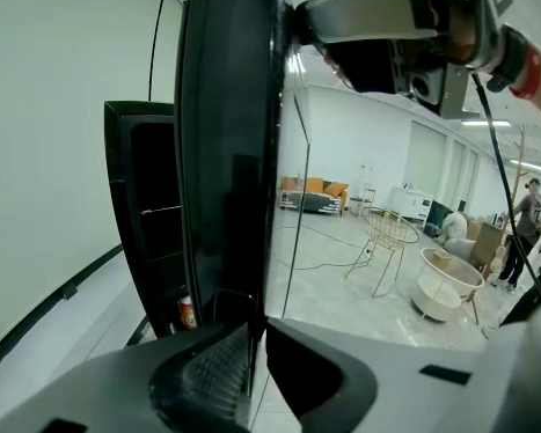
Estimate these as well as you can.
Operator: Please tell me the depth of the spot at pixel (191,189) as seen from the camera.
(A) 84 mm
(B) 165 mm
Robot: A
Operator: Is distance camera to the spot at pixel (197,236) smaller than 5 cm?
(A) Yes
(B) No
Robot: B
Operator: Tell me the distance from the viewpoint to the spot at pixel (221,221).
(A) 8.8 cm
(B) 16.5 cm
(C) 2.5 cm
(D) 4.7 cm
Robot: A
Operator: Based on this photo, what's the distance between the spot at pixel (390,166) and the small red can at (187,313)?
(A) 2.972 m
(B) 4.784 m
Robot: B
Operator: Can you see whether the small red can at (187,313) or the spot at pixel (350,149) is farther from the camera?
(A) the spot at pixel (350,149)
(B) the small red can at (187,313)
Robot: A
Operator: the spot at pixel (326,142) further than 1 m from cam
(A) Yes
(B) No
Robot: A
